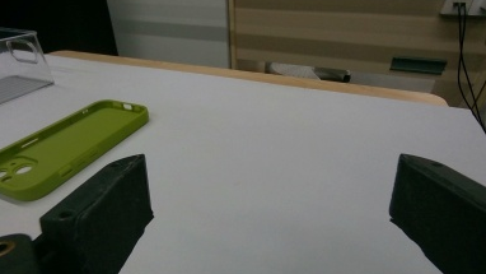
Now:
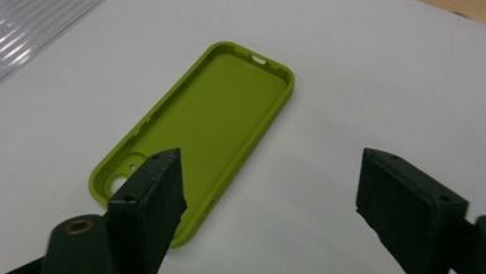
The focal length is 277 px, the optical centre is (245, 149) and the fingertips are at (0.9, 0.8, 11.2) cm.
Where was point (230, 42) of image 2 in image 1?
[110, 99]
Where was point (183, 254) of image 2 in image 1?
[34, 204]
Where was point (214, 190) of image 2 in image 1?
[72, 162]
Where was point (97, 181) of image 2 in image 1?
out of view
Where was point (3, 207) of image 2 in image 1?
out of view
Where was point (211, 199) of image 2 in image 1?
[70, 168]
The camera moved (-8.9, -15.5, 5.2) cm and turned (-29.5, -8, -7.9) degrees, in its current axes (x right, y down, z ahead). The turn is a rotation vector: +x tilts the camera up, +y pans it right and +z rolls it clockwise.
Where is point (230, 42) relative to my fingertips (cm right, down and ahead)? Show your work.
In image 1: (110, 99)
Lens distortion: small
With the camera's turn undone = (110, 99) rotated by (29.5, 8, 7.9) degrees = (146, -93)
Shift in y = -93 - 42 = -135 px
Pixels from centre = -93 - 149 = -242 px
Depth = (focal length · move down - pixels from centre · move ahead) / shift = (277 · (-15.5) - (-242) · 5.2) / (-135) = (-4293.5 - (-1258.4)) / (-135) = -3035.1 / (-135) = 22.5 cm
Right of the camera = (x - centre x) · depth / focal length = (230 - 245) · 22.5 / 277 = -1.2 cm
Down from the camera = (y - centre y) · depth / focal length = (42 - 149) · 22.5 / 277 = -8.7 cm
Offset = (right, down, depth) - fingertips = (-1.2, -8.7, 22.5) - (0.9, 0.8, 11.2) = (-2.1, -9.5, 11.3) cm
Between the fingers? no
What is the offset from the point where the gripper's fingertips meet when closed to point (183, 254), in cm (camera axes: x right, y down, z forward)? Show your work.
In image 1: (34, 204)
Lens distortion: small
With the camera's turn undone = (34, 204) rotated by (29.5, 8, 7.9) degrees = (85, 33)
Shift in y = 33 - 254 = -221 px
Pixels from centre = 33 - 149 = -116 px
Depth = (focal length · move down - pixels from centre · move ahead) / shift = (277 · (-15.5) - (-116) · 5.2) / (-221) = (-4293.5 - (-603.2)) / (-221) = -3690.3 / (-221) = 16.7 cm
Right of the camera = (x - centre x) · depth / focal length = (183 - 245) · 16.7 / 277 = -3.7 cm
Down from the camera = (y - centre y) · depth / focal length = (254 - 149) · 16.7 / 277 = 6.3 cm
Offset = (right, down, depth) - fingertips = (-3.7, 6.3, 16.7) - (0.9, 0.8, 11.2) = (-4.6, 5.5, 5.5) cm
Between the fingers? no
